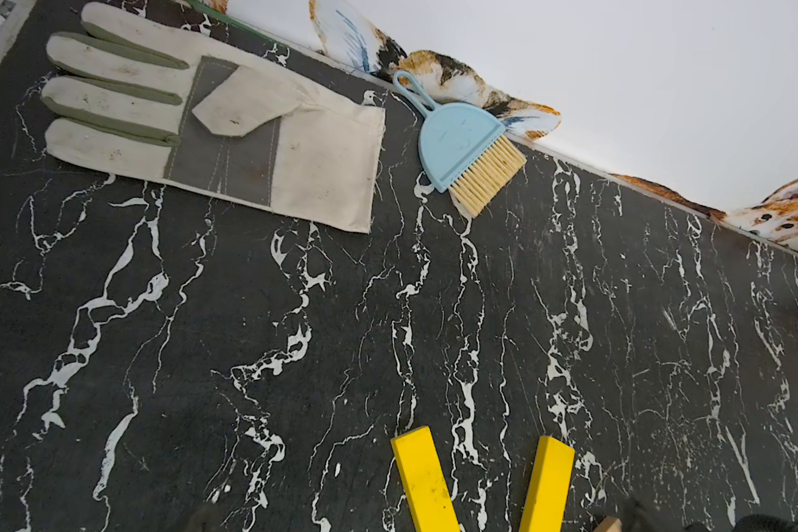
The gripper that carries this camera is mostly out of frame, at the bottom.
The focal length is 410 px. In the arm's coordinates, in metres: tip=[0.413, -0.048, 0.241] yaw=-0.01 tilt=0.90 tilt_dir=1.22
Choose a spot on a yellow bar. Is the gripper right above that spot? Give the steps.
Yellow bar: pixel (431, 507)
Where the gripper would land: (301, 478)
Gap right in the image ~ 0.093 m
Gap up in the image ~ -0.020 m
Image right, in the arm's axes = (cos(yaw), sin(yaw)) = (cos(-0.01), sin(-0.01)) = (1.000, -0.010)
Image up, in the arm's axes = (-sin(yaw), cos(yaw)) = (0.010, 1.000)
Move = gap right * image right + gap up * image up = 0.093 * (1.000, -0.010) + (-0.020) * (0.010, 1.000) = (0.093, -0.021) m
Target = tip + move = (0.413, -0.048) + (0.093, -0.021) = (0.506, -0.069) m
Length of the move = sqrt(0.093**2 + (-0.021)**2) = 0.095 m
Lined up (within 0.02 m)? 0.095 >= 0.02, so no
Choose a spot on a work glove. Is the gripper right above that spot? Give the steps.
Work glove: pixel (175, 110)
Where the gripper would land: (301, 478)
Gap right in the image ~ -0.123 m
Gap up in the image ~ 0.253 m
Image right, in the arm's axes = (cos(yaw), sin(yaw)) = (cos(-0.01), sin(-0.01)) = (1.000, -0.010)
Image up, in the arm's axes = (-sin(yaw), cos(yaw)) = (0.010, 1.000)
Move = gap right * image right + gap up * image up = -0.123 * (1.000, -0.010) + 0.253 * (0.010, 1.000) = (-0.120, 0.254) m
Target = tip + move = (0.413, -0.048) + (-0.120, 0.254) = (0.293, 0.206) m
Length of the move = sqrt((-0.120)**2 + 0.254**2) = 0.281 m
Lined up (within 0.02 m)? 0.281 >= 0.02, so no
